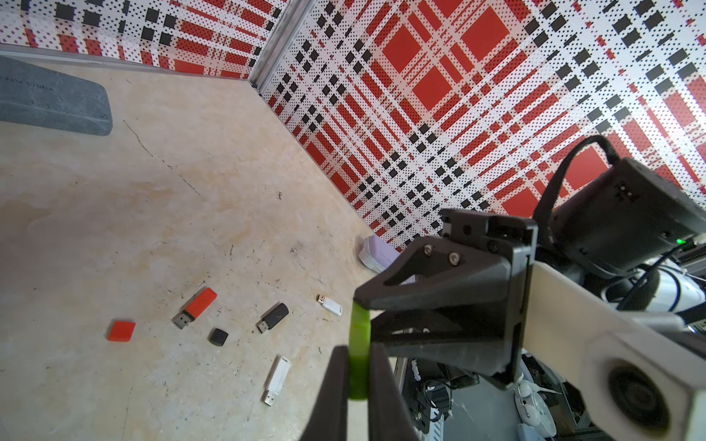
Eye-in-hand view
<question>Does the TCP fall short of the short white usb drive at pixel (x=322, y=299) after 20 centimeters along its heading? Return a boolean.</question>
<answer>true</answer>
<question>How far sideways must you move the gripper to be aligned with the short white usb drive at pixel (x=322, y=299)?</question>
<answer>left 6.3 centimeters</answer>
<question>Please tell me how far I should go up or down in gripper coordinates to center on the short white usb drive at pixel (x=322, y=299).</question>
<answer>down 24.1 centimeters</answer>
